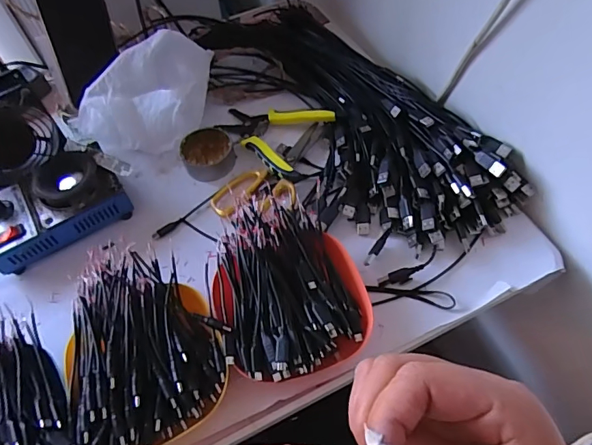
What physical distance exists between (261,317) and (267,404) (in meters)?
0.075

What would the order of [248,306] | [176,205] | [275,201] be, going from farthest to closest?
[176,205]
[275,201]
[248,306]

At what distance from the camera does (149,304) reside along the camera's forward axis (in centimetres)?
41.4

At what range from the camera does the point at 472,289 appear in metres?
0.445

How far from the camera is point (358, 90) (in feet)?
1.912

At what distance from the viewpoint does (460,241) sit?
466 millimetres

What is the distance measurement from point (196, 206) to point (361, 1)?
36.3cm

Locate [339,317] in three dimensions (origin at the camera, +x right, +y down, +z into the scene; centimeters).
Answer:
(3.8, 8.5, 40.6)

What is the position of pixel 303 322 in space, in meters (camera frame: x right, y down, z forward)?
(0.006, 0.087, 0.399)

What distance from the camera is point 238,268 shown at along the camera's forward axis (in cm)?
43.4

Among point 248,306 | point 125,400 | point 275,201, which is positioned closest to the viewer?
point 125,400

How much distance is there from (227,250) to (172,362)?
118 millimetres

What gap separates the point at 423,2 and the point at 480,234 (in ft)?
0.886

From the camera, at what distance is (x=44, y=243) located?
1.592 ft

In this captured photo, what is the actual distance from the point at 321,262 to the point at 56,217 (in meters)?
0.286

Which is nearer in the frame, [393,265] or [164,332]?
[164,332]

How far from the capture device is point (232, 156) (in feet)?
1.843

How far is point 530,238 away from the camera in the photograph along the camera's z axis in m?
0.472

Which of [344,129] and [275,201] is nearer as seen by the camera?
[275,201]

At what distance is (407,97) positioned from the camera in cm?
55.7

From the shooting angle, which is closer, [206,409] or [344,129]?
[206,409]

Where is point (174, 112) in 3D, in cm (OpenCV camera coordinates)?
(-14.4, -13.0, 54.0)

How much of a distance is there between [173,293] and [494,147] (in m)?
0.353
